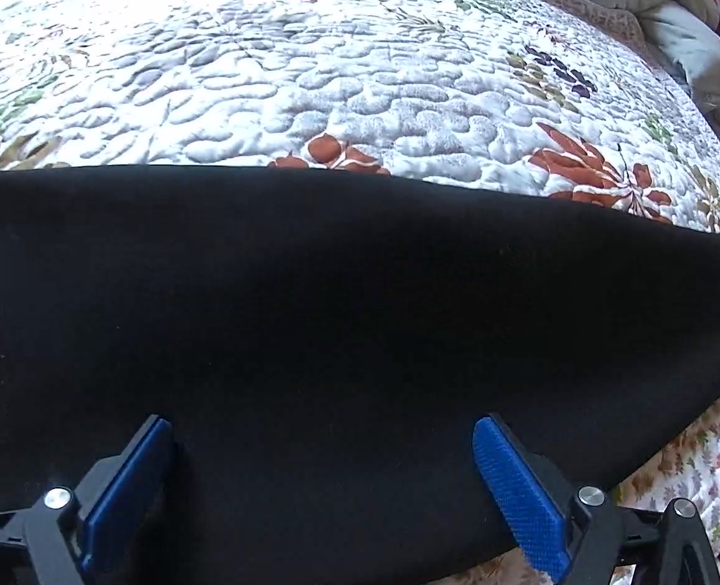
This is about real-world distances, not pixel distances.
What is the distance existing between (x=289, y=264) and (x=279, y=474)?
0.068m

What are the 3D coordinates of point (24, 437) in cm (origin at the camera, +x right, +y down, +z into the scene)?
(-11.2, 4.8, 8.4)

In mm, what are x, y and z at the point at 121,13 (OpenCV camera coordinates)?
(-229, -289, 251)

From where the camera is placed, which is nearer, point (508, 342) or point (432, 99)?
point (508, 342)

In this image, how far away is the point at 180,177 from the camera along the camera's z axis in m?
0.133

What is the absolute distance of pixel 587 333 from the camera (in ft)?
0.475

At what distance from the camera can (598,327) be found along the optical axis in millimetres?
147

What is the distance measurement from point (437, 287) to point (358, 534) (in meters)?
0.088

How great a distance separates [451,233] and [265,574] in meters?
0.134

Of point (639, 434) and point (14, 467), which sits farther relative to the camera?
point (639, 434)

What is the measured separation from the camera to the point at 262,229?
0.130 metres

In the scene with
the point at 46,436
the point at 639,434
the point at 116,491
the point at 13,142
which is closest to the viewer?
the point at 116,491

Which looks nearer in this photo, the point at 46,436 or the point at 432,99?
the point at 46,436

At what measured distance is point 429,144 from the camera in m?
0.189

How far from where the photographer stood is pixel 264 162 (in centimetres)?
16.4

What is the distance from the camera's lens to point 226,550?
87 millimetres

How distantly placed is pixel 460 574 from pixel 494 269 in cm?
11.4

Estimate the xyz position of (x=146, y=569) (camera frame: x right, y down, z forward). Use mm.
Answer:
(-62, 83, 78)

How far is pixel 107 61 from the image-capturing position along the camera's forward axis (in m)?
0.194

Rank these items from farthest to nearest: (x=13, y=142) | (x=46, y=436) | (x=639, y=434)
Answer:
1. (x=13, y=142)
2. (x=639, y=434)
3. (x=46, y=436)

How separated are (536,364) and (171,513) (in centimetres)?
13.7

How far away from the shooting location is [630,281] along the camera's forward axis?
159 millimetres

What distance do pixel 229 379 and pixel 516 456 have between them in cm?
8.7
